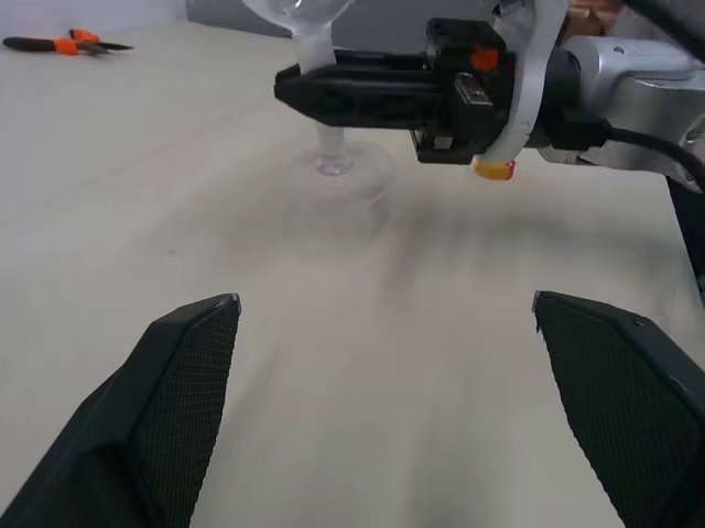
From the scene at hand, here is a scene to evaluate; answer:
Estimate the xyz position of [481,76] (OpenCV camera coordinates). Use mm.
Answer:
(56, -84, 197)

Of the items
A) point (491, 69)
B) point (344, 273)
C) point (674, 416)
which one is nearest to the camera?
point (674, 416)

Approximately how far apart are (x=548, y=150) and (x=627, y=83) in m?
0.05

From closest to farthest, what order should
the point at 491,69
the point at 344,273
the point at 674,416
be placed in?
the point at 674,416 < the point at 491,69 < the point at 344,273

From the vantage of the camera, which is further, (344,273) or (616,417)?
(344,273)

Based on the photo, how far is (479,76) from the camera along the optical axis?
0.648 ft

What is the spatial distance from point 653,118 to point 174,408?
250 millimetres

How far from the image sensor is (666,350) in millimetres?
69

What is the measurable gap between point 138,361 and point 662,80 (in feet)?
0.84

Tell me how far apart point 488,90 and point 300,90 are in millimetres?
85

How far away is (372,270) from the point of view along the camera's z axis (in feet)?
0.93

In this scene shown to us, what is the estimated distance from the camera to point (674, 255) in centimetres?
33.9

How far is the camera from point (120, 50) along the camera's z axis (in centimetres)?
65.0

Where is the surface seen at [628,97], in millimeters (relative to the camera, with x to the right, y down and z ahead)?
(134, -82, 217)

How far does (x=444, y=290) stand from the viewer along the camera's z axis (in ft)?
0.90

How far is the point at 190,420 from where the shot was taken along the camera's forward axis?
0.07 meters

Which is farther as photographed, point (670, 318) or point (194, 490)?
point (670, 318)

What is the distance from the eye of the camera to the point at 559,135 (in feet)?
0.70

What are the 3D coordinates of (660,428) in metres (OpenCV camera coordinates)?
(0.044, 0.024, 0.063)

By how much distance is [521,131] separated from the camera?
0.21 meters

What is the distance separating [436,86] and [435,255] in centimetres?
12.8

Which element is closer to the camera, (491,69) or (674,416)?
(674,416)
